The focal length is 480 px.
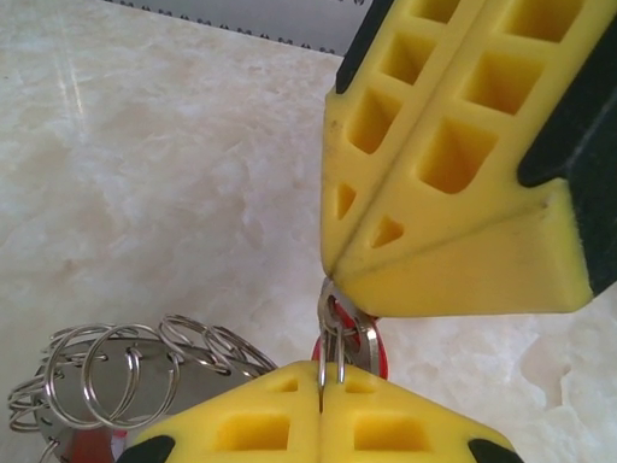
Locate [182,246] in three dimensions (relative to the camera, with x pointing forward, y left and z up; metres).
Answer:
(0.309, 0.081, -0.010)

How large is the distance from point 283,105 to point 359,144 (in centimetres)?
38.2

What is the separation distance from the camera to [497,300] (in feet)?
0.248

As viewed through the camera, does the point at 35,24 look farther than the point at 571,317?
Yes

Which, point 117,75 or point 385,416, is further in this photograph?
point 117,75

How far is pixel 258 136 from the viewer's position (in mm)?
408

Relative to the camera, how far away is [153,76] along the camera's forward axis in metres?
0.463

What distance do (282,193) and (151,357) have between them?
248mm

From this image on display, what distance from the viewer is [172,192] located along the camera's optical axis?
34.5cm

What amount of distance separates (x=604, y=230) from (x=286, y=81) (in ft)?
1.494

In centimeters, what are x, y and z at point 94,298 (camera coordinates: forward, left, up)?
(27.3, 12.2, -3.8)

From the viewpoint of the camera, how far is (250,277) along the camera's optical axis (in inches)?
11.67

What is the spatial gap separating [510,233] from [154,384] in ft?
0.308

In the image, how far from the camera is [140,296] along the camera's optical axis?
0.278 meters

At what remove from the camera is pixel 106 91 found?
1.422 feet

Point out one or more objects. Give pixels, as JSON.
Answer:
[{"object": "thin wire keyring", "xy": [325, 338]}]

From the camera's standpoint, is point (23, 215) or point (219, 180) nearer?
point (23, 215)

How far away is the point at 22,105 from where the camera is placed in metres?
0.401
